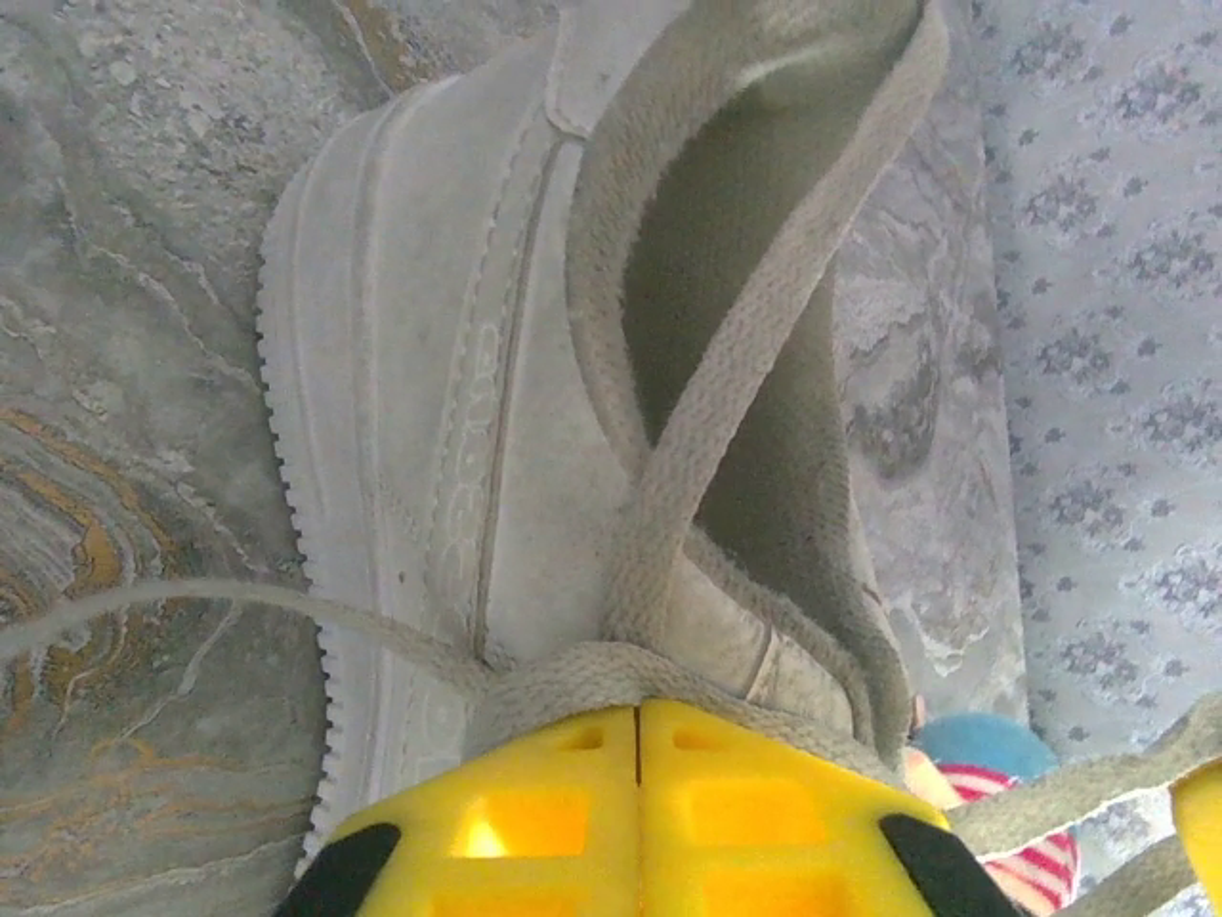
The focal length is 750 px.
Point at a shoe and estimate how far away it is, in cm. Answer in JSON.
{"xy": [510, 258], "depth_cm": 9.2}
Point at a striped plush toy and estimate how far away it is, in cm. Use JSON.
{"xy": [965, 755], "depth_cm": 32.7}
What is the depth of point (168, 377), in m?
0.133
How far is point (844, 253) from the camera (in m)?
0.344
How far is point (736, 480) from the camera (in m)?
0.127
